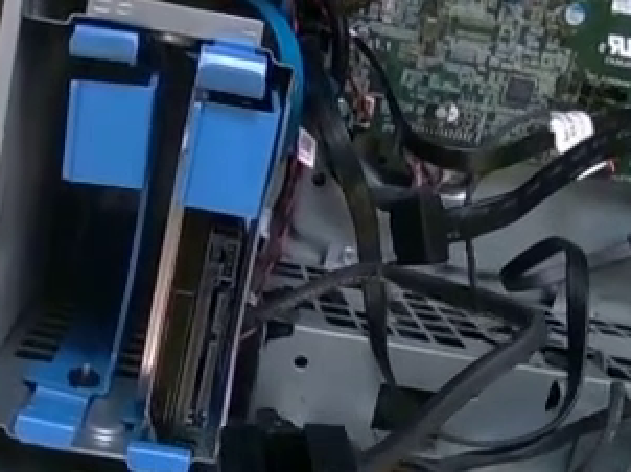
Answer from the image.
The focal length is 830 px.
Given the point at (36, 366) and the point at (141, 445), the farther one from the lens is the point at (36, 366).
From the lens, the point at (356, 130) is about 348 mm away.
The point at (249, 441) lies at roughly 152 mm from the camera.
